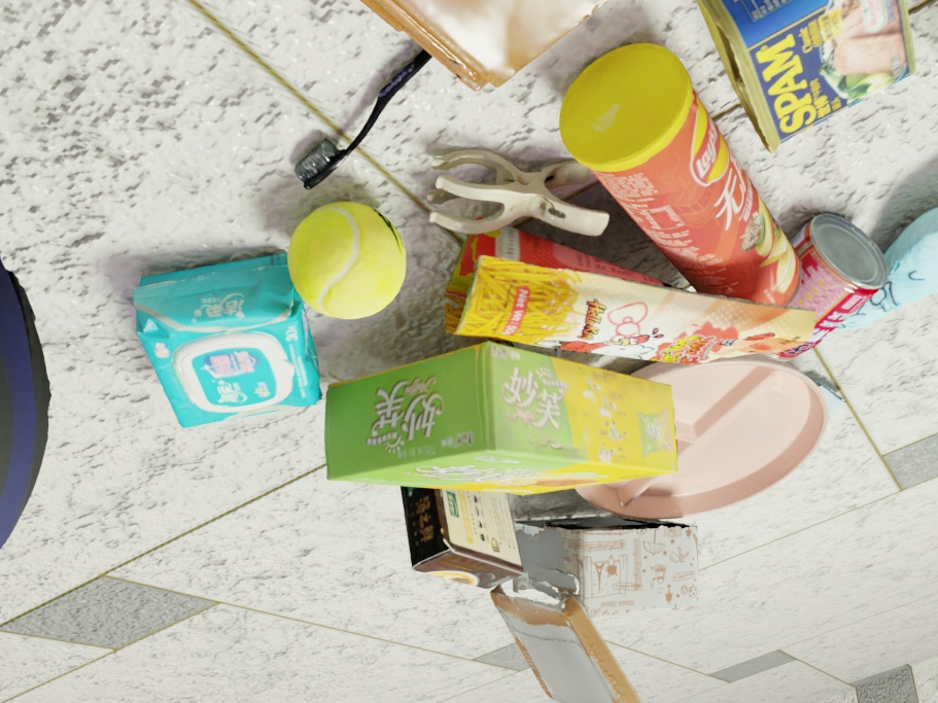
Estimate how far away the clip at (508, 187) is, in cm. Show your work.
Edges: (430, 213), (609, 216)
Real size ≈ 10.1 cm
Size in the image = √((609 - 430)² + (216 - 213)²) = 179 px
Focal length ≈ 940 px
Distance = focal length × real size / size in the image = 940 × 10.1 / 179 = 53.0 cm
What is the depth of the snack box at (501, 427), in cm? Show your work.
Edges: (325, 416), (673, 416)
Real size ≈ 24.7 cm
Size in the image = 673 - 325 = 348 px
Distance = focal length × real size / size in the image = 940 × 24.7 / 348 = 66.7 cm
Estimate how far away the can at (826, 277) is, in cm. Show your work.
Edges: (881, 250), (776, 354)
Real size ≈ 10.5 cm
Size in the image = √((881 - 776)² + (354 - 250)²) = 148 px
Distance = focal length × real size / size in the image = 940 × 10.5 / 148 = 66.7 cm
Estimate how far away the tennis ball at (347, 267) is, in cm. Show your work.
Edges: (287, 260), (406, 260)
Real size ≈ 6.7 cm
Size in the image = 406 - 287 = 119 px
Distance = focal length × real size / size in the image = 940 × 6.7 / 119 = 52.9 cm
